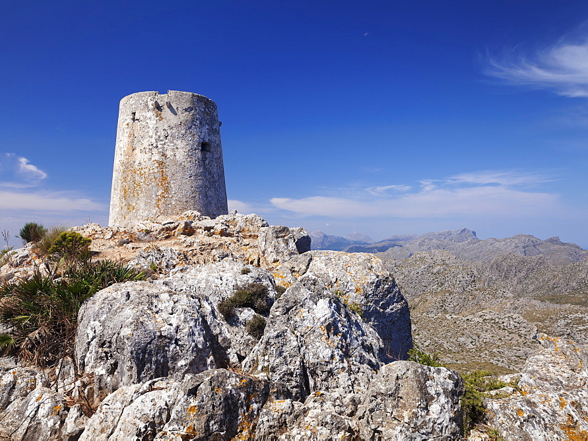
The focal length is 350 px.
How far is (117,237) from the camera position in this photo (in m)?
13.8

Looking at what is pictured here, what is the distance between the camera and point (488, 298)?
71473 millimetres

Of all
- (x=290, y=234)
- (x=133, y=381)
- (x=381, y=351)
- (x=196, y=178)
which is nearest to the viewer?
(x=133, y=381)

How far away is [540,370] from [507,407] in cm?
184

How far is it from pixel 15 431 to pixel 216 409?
319 cm

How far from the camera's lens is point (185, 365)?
237 inches

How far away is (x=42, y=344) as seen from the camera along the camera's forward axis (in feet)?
22.7

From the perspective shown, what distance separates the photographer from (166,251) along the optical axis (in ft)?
35.4

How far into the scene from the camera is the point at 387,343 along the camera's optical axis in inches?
328

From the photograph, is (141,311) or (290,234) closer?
(141,311)

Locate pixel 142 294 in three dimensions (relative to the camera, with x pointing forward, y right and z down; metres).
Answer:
(6.90, -3.04, 1.47)

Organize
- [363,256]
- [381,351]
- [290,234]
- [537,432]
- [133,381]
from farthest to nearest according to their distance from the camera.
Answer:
[290,234], [363,256], [381,351], [133,381], [537,432]

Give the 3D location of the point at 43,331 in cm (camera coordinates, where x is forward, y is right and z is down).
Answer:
(709, -516, 228)

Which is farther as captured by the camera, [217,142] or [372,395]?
[217,142]

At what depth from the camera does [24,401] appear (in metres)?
5.49

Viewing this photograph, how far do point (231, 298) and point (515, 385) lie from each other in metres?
5.57

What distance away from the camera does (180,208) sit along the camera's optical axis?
15.7 m

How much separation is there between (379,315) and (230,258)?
172 inches

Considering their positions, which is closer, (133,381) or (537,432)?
(537,432)

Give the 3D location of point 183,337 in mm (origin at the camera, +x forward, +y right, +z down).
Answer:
(6228, -1988, 2099)

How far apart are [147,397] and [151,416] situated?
32 centimetres

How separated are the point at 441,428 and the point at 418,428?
0.30 metres

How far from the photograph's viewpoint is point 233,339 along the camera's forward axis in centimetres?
694
